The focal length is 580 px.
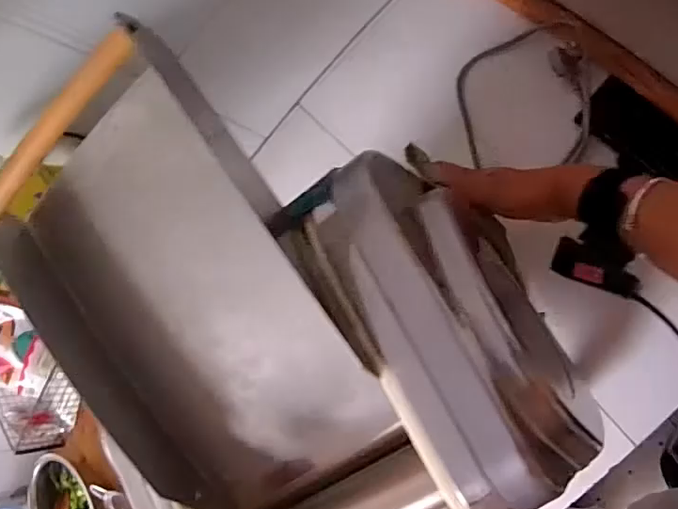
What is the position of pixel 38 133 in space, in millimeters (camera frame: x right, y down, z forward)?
(-191, -82, 327)

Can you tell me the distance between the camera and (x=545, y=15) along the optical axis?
604 mm

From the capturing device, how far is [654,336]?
52.3 cm

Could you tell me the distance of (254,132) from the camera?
76.6cm

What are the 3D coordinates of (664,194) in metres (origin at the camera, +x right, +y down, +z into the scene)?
(0.211, -0.047, 0.336)

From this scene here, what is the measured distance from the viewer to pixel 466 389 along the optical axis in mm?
280

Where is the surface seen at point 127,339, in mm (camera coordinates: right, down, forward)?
(-153, 56, 392)

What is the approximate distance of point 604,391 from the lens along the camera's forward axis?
20.61 inches

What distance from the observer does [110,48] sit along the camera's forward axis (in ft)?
0.995

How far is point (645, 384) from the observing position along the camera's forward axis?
20.23 inches

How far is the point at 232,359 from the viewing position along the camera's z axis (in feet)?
1.219

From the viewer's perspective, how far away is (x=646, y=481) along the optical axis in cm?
102.6
